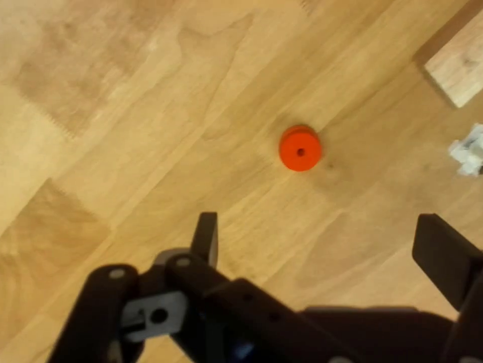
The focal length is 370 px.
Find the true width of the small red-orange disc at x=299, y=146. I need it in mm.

roughly 37mm

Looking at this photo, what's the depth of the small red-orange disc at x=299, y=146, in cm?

roughly 32.2cm

